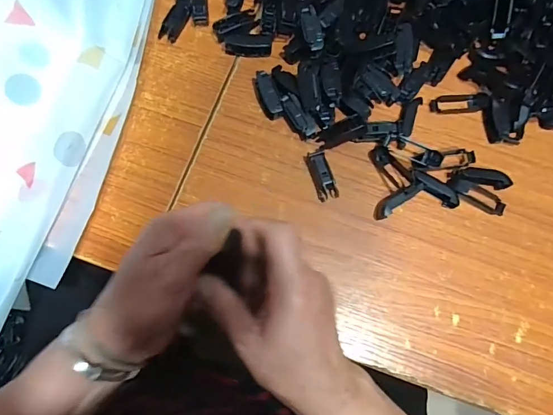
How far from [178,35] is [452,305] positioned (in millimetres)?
381

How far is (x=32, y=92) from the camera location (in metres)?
0.38

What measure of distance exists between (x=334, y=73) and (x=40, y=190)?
29.0 cm

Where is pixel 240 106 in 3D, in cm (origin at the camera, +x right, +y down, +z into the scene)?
(-3.7, -10.3, 39.6)

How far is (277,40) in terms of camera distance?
419mm

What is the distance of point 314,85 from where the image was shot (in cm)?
37.4

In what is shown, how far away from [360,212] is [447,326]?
0.413ft

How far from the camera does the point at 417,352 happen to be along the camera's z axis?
339mm

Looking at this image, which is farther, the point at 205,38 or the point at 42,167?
the point at 205,38

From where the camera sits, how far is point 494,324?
1.140 feet

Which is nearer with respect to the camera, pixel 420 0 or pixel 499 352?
pixel 499 352

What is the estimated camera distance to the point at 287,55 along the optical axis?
1.326 feet

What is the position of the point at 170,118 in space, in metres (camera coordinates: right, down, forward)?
(-0.108, -0.090, 0.390)

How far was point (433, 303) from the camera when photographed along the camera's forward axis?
0.35 meters

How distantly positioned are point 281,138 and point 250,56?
0.323 ft

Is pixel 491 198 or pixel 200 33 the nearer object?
pixel 491 198

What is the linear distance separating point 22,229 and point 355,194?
302mm

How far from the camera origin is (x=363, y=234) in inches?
14.53

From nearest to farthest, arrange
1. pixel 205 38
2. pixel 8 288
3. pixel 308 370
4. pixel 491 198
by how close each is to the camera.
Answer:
pixel 308 370, pixel 8 288, pixel 491 198, pixel 205 38

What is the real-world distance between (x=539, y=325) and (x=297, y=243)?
22.7 cm

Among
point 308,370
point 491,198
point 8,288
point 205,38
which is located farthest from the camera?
point 205,38

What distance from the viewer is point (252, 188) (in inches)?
14.72

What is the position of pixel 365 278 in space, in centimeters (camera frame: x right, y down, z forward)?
(8.2, 6.5, 35.9)
